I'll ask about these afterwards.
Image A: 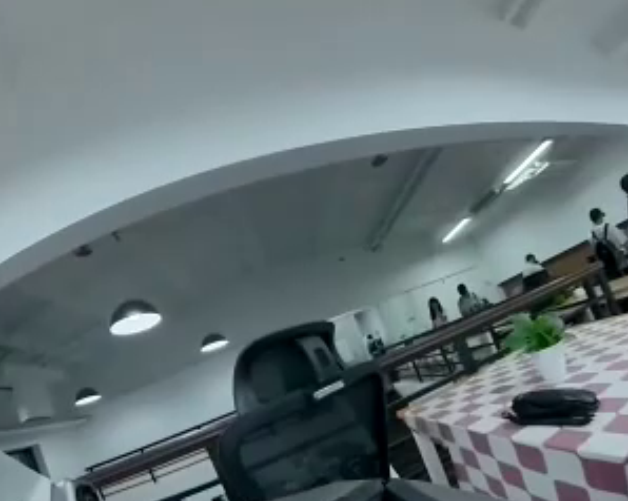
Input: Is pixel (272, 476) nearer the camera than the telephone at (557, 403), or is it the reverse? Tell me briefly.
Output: the telephone at (557, 403)
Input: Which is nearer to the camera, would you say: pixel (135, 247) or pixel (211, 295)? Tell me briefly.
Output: It's pixel (135, 247).
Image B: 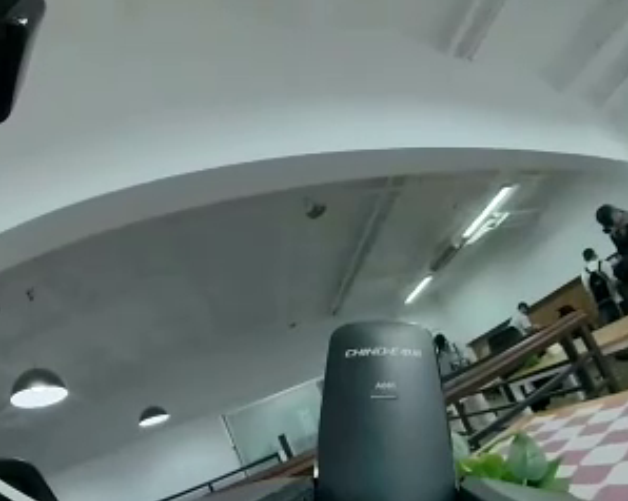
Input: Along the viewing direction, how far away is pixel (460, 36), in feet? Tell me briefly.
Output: It's about 8.1 feet away.
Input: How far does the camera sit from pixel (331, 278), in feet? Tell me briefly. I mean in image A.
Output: The camera is 19.8 feet from pixel (331, 278).
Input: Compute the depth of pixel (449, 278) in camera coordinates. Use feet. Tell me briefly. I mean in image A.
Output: Its depth is about 19.7 feet.
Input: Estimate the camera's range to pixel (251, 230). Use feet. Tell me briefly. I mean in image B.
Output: 12.8 feet or so.
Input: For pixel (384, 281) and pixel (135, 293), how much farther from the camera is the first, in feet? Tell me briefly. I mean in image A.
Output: I'd say 4.1 feet.
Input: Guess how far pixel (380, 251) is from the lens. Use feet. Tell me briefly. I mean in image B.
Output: It's roughly 17.1 feet from the lens.
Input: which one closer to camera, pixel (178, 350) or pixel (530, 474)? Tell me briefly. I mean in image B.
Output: Pixel (530, 474) is in front.
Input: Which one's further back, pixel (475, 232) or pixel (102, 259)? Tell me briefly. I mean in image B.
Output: Pixel (475, 232) is further.
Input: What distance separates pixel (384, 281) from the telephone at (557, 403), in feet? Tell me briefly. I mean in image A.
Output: Just about 18.8 feet.
